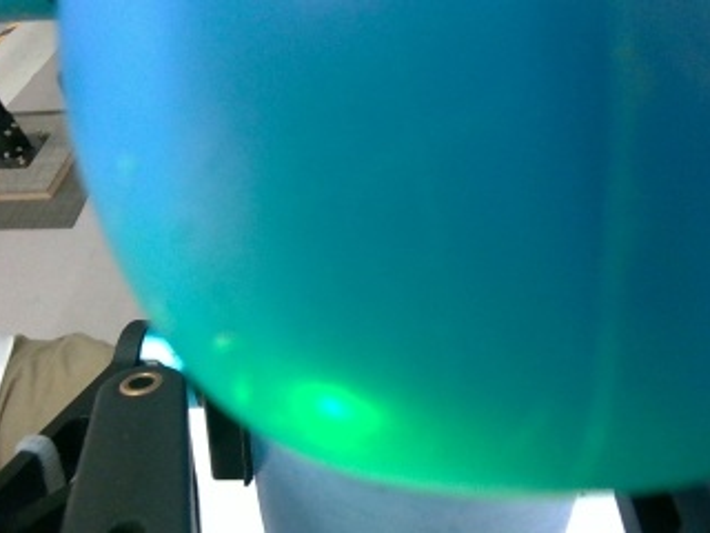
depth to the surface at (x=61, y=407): 0.373 m.
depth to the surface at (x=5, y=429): 0.353 m.
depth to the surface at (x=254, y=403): 0.071 m.
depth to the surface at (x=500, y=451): 0.062 m.
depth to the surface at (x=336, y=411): 0.064 m.
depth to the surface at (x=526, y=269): 0.053 m.
